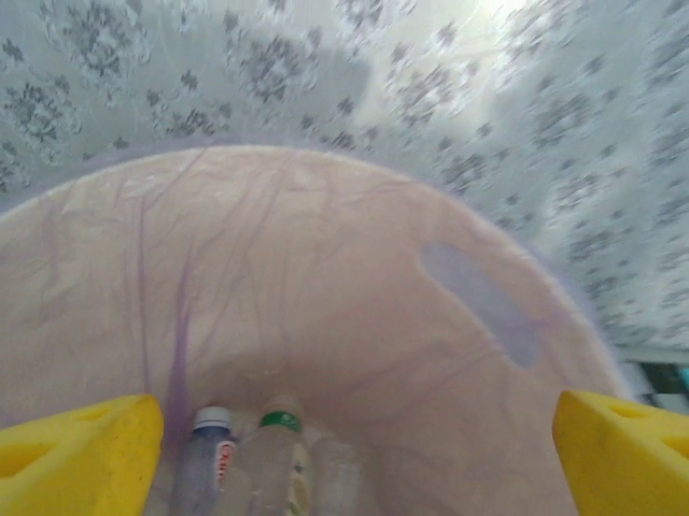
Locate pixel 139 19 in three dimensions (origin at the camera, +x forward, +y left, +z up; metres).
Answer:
(0.273, 0.138, 0.156)

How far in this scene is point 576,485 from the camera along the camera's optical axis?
0.085 meters

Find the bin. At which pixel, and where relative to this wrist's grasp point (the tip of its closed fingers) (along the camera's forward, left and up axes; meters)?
(323, 270), offset (0.196, 0.019, 0.027)

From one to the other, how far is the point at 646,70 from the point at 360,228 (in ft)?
0.830

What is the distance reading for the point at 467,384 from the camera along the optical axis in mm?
257

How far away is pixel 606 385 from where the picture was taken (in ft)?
0.555

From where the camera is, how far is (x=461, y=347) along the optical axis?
255mm

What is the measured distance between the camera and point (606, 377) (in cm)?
17.0

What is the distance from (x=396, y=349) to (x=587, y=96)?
0.805 ft

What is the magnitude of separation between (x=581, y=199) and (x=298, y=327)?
295mm

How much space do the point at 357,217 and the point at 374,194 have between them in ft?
0.067

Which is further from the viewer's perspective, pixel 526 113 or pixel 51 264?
pixel 526 113

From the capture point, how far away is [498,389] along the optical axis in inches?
9.21

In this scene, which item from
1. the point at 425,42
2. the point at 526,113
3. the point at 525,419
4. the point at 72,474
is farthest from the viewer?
the point at 526,113

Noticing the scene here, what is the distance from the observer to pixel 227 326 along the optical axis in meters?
0.314

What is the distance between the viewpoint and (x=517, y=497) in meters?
0.214

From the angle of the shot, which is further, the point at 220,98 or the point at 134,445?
the point at 220,98

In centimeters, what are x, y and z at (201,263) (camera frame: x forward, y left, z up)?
(26.7, 9.4, -0.3)
